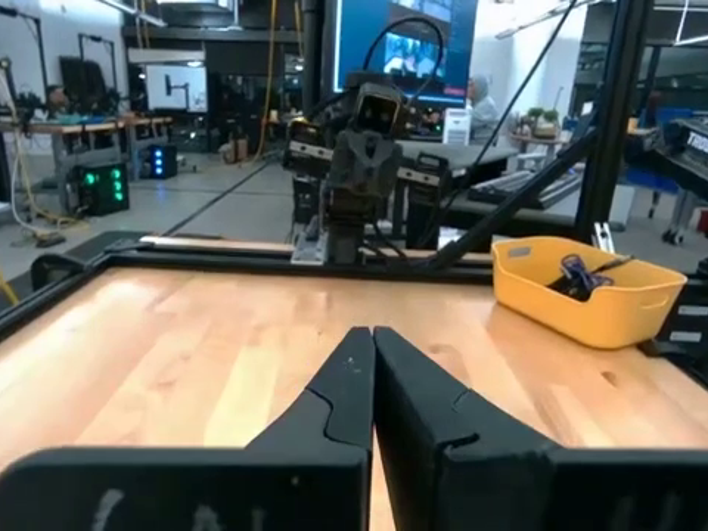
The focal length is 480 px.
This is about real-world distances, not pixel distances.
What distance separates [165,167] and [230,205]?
1445mm

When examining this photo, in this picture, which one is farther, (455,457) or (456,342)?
(456,342)

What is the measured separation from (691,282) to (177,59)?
5.802 m

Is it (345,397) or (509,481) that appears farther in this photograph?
(345,397)

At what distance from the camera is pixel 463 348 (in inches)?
21.11

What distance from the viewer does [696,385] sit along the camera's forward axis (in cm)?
49.2

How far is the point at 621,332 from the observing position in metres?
0.546

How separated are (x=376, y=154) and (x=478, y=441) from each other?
1.561 ft

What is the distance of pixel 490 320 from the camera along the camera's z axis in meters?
0.617

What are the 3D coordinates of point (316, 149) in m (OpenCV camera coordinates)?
(-0.043, -0.130, 0.536)

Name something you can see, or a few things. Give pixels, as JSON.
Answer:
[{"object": "cables", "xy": [583, 272]}]

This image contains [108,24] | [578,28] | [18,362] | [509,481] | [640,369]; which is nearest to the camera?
[509,481]

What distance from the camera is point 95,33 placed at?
16.846 feet

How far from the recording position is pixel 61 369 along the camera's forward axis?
44.0 cm

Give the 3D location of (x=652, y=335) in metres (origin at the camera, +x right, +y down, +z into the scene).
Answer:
(0.351, 0.083, 0.580)

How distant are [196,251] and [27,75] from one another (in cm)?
532.5

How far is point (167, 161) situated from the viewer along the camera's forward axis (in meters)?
5.889

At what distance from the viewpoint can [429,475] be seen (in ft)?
0.207
